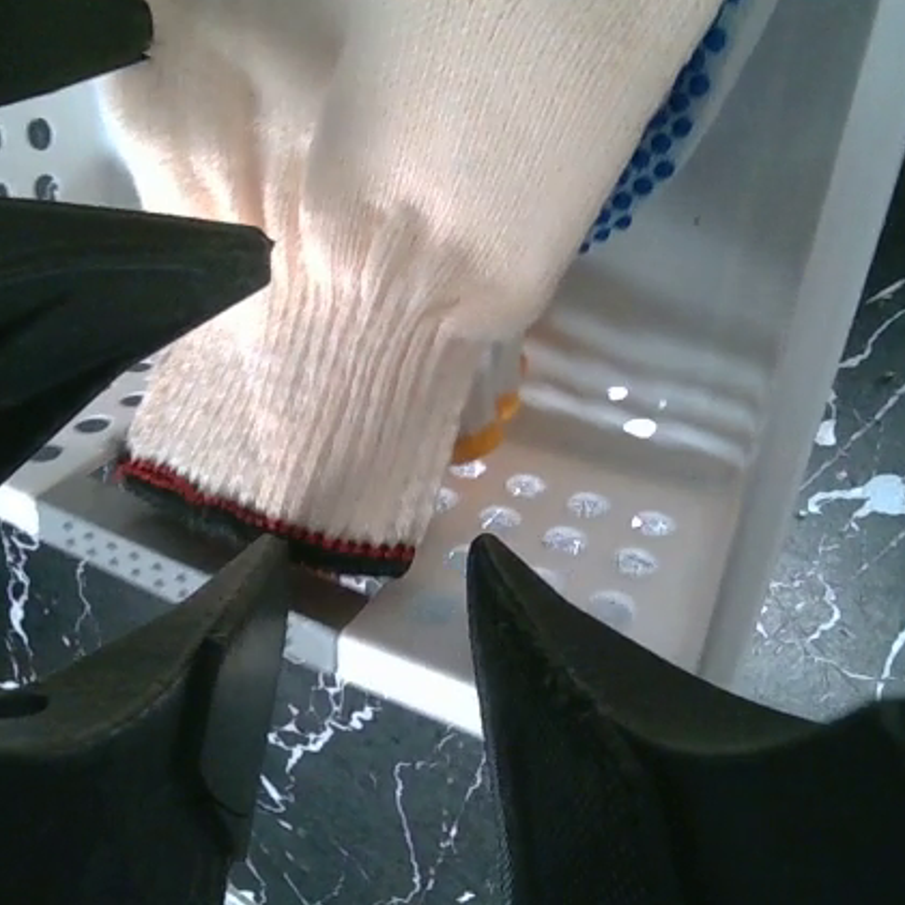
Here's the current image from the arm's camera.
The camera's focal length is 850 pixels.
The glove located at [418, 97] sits 7.6 cm from the gripper's fingertips.
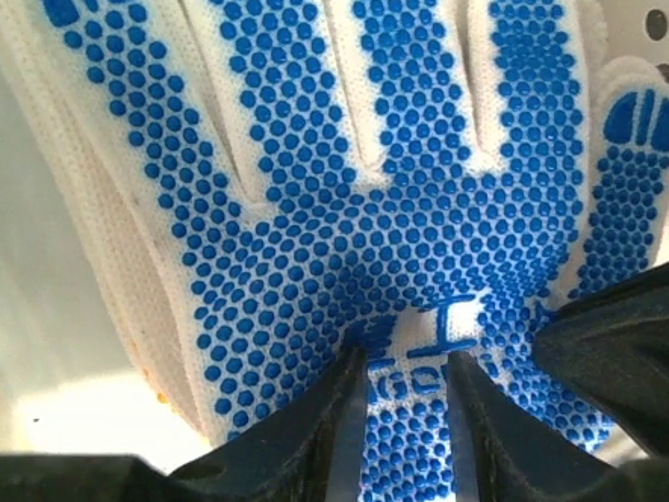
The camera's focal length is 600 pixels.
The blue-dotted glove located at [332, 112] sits 6.2 cm from the gripper's fingertips.
